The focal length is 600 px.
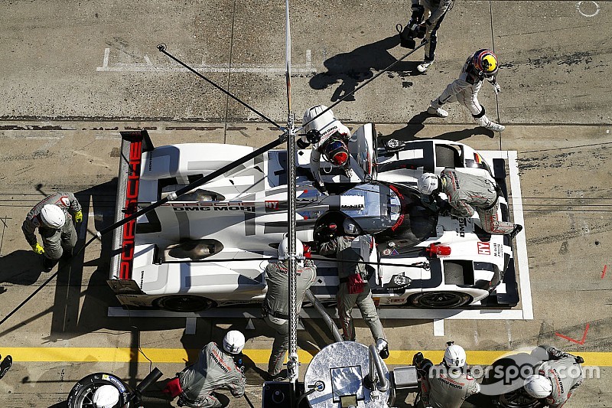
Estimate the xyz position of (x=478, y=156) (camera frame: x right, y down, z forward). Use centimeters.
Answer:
(226, -62, 783)

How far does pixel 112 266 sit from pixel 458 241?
13.3ft

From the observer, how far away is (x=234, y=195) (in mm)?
7129

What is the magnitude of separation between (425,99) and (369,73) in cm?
99

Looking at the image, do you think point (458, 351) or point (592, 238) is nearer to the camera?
point (458, 351)

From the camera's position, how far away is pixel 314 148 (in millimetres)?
7188

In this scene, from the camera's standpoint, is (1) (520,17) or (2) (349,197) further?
(1) (520,17)

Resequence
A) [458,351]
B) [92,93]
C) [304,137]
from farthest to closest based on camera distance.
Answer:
[92,93] > [304,137] > [458,351]

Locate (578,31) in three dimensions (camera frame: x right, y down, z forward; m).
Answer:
(4.55, -2.87, 9.96)

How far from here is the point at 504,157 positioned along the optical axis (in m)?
8.95

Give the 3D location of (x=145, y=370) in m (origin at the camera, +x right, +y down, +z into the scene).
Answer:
(-2.00, 2.07, 7.43)

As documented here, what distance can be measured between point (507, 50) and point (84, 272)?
24.2ft

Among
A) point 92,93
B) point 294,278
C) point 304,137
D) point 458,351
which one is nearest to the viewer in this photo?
point 294,278

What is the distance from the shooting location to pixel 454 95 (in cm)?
855

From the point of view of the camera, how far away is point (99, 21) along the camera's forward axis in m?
9.92

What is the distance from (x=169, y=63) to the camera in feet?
31.4

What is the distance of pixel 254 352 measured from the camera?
24.8 ft

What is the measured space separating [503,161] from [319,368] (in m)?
4.68

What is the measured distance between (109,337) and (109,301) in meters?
0.49

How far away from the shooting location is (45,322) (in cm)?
767

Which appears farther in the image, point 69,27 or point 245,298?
point 69,27

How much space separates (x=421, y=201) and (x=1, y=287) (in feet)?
18.3

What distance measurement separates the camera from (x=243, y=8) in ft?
32.9
